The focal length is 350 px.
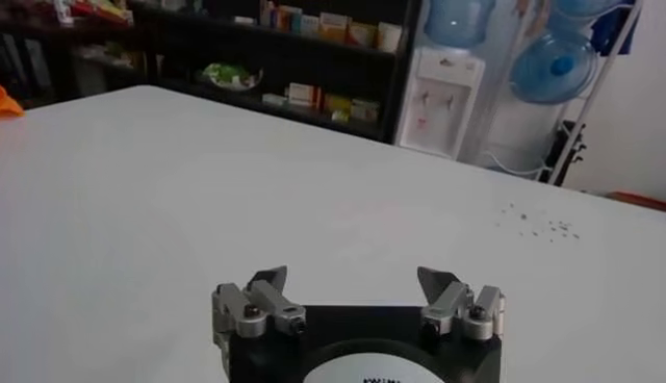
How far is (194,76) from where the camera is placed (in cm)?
205.0

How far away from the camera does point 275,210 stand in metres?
0.453

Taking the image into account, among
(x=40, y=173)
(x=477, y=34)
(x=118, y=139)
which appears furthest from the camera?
(x=477, y=34)

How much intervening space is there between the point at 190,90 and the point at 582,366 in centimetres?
207.8

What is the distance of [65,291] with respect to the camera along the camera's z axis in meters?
0.304

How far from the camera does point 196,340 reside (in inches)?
11.01

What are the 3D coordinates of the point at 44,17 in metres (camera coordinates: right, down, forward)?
(-1.318, -0.801, 1.545)

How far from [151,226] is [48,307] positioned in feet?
0.413

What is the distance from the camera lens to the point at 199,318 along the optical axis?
0.979 feet

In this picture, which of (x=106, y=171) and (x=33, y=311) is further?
(x=106, y=171)

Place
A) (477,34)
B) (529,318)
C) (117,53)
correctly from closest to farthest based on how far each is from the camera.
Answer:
1. (529,318)
2. (477,34)
3. (117,53)

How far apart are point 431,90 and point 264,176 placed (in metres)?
1.169

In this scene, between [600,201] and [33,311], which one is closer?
[33,311]

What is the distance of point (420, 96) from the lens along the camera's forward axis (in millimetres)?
1512

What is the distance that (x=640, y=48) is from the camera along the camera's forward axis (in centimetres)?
147.4

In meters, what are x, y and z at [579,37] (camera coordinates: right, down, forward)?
(0.940, -0.610, 1.326)

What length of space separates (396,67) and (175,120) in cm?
112.5

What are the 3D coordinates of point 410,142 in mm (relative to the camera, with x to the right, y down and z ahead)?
(348, -251, 1631)

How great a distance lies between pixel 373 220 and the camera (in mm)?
462

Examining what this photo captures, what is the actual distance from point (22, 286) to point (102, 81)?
274.5cm

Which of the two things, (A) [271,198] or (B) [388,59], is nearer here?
(A) [271,198]

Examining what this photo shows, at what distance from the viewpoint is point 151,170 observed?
0.501 meters

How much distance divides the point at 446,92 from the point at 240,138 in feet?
3.651
